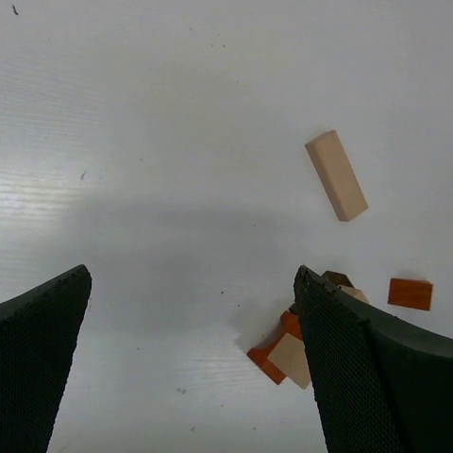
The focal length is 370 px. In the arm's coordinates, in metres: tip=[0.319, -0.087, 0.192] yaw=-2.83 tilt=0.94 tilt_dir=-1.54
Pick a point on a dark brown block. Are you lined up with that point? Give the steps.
Dark brown block: at (407, 293)
Going straight down, the gripper lands at: (126, 249)
Error right in the image ~ 0.304 m
Error up in the image ~ -0.052 m
Image right, in the arm's axes = (cos(yaw), sin(yaw)) = (cos(-2.83), sin(-2.83)) = (-0.952, -0.307)
Image up, in the arm's axes = (-sin(yaw), cos(yaw)) = (0.307, -0.952)
Move = error right * image right + error up * image up = 0.304 * (-0.952, -0.307) + (-0.052) * (0.307, -0.952) = (-0.305, -0.044) m
Goal = tip + move = (0.319, -0.087) + (-0.305, -0.044) = (0.014, -0.131) m
Distance to move = sqrt((-0.305)**2 + (-0.044)**2) = 0.308 m
Lined up (within 0.02 m)? 0.308 >= 0.02, so no
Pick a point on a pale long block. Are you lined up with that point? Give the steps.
Pale long block: at (325, 150)
Going straight down, the gripper lands at: (126, 249)
Error right in the image ~ 0.188 m
Error up in the image ~ 0.096 m
Image right, in the arm's axes = (cos(yaw), sin(yaw)) = (cos(-2.83), sin(-2.83)) = (-0.952, -0.307)
Image up, in the arm's axes = (-sin(yaw), cos(yaw)) = (0.307, -0.952)
Move = error right * image right + error up * image up = 0.188 * (-0.952, -0.307) + 0.096 * (0.307, -0.952) = (-0.150, -0.149) m
Goal = tip + move = (0.319, -0.087) + (-0.150, -0.149) = (0.169, -0.236) m
Distance to move = sqrt((-0.150)**2 + (-0.149)**2) = 0.211 m
Lined up (within 0.02 m)? 0.211 >= 0.02, so no
